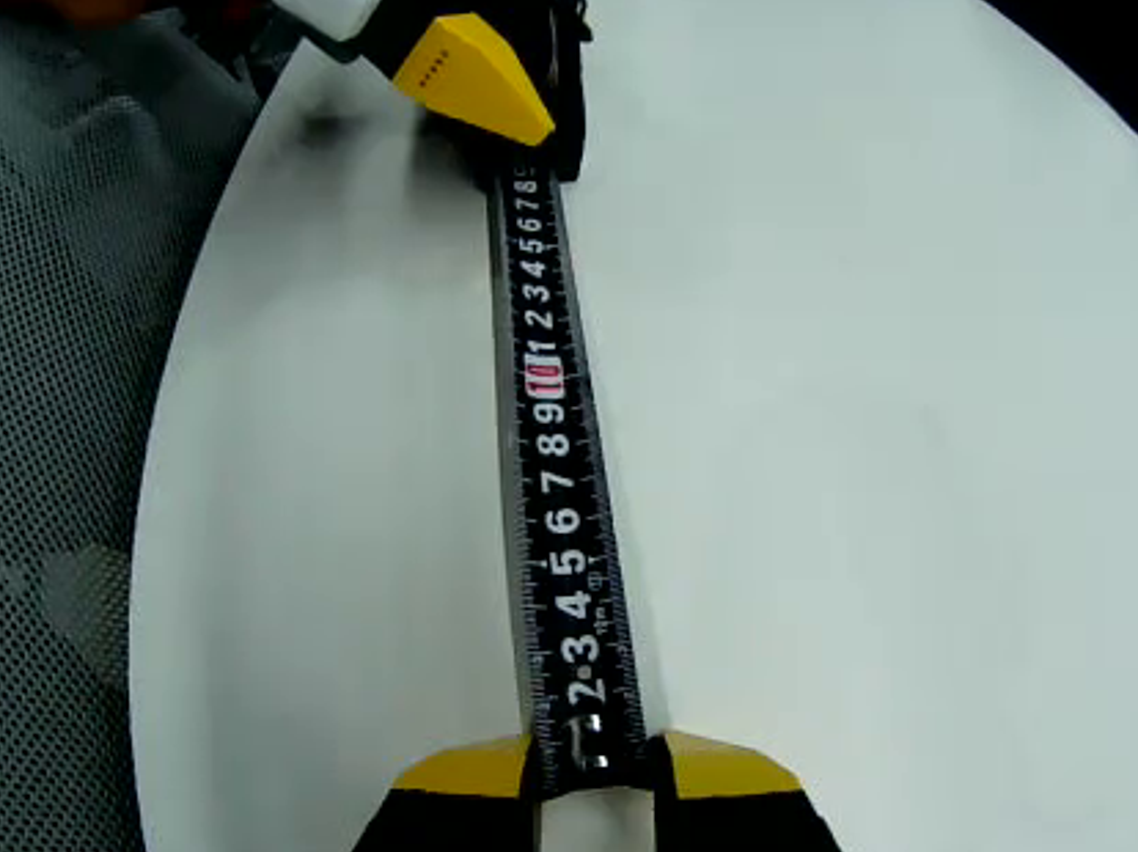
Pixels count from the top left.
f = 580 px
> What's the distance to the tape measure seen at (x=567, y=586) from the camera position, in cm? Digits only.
12.6
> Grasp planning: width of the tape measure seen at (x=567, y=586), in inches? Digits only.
0.9
